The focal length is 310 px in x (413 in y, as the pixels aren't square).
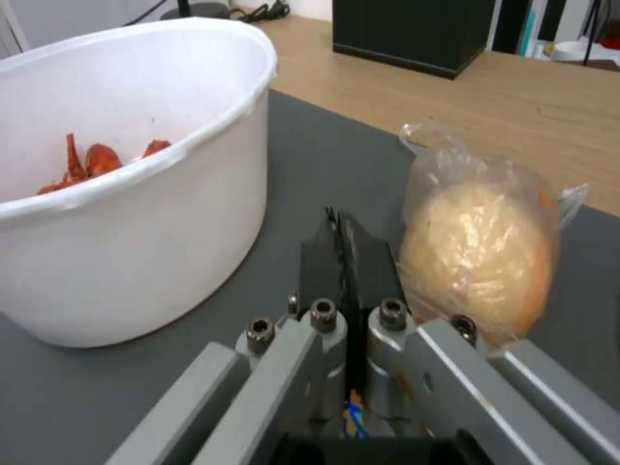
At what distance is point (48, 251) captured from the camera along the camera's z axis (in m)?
0.133

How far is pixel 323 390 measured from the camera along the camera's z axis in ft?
0.291

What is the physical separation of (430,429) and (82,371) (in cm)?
18.8

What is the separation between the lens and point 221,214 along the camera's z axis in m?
0.189

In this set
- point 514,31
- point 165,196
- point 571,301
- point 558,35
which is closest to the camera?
point 165,196

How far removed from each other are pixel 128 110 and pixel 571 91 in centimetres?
49.0

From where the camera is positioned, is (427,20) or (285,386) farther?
(427,20)

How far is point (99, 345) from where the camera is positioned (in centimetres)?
18.3

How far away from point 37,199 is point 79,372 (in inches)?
3.61

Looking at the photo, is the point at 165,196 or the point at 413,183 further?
the point at 413,183

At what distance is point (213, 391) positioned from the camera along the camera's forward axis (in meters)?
0.068

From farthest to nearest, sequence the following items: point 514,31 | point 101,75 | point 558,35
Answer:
point 558,35 → point 514,31 → point 101,75

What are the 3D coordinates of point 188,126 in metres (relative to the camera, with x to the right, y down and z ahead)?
(-0.123, -0.079, 0.316)

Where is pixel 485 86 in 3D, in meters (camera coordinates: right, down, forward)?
(0.220, -0.136, 0.391)

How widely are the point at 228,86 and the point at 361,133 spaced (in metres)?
0.140

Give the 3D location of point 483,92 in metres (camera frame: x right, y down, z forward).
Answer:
(0.211, -0.127, 0.380)

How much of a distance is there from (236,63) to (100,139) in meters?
0.142

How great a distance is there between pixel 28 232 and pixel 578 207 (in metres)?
0.331

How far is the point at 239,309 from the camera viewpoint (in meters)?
0.197

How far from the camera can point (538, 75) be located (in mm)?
402

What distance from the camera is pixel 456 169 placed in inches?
6.84

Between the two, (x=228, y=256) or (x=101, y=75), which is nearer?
(x=228, y=256)

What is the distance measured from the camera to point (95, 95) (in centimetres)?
28.6
